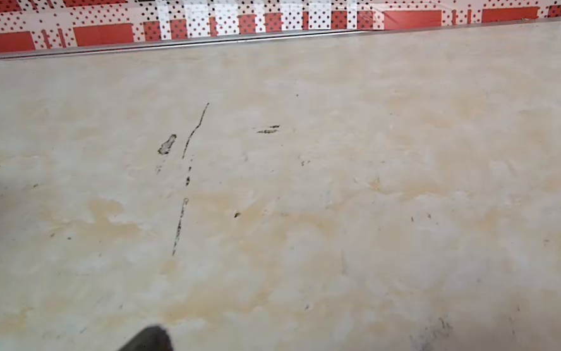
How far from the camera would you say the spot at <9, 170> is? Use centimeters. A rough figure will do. about 36 centimeters
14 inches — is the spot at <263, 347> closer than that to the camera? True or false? true
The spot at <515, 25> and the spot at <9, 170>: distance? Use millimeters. about 448 millimeters
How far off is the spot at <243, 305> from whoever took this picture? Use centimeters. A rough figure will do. about 24 centimeters
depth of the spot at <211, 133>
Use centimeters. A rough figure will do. about 35 centimeters
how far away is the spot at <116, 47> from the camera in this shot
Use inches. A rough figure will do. about 21 inches
